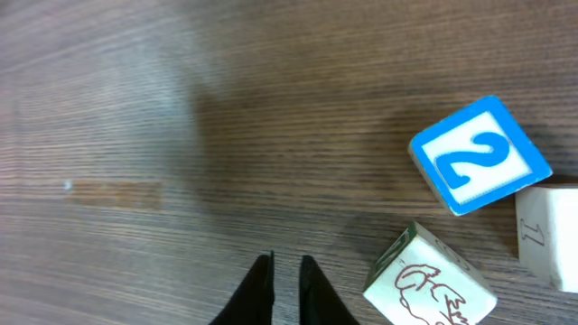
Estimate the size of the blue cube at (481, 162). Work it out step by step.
Physical span ≈ 3.0 cm
Endpoints: (453, 113), (501, 198)
Span in the image = √((501 − 453)² + (198 − 113)²) = 98 px
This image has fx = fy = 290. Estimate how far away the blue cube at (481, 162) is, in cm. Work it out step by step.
Distance from the camera = focal length × physical span ÷ span in the image = 290 × 3.0 ÷ 98 = 8.9 cm
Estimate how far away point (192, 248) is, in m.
0.167
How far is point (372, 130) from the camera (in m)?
0.132
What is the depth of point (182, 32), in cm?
17.3
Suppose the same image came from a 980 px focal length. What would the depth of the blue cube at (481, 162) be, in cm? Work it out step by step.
Distance from the camera = focal length × physical span ÷ span in the image = 980 × 3.0 ÷ 98 = 30.0 cm
